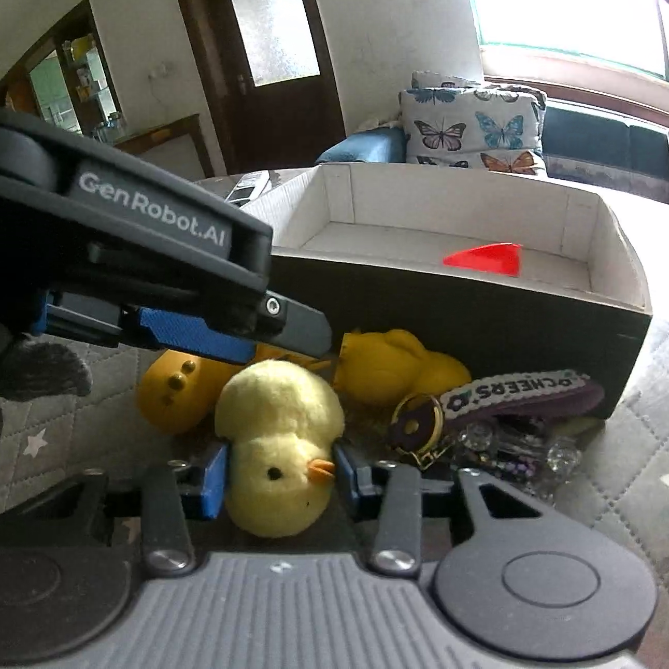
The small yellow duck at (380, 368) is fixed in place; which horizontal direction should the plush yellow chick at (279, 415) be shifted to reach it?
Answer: right
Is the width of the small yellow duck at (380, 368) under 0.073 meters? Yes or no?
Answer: Yes.
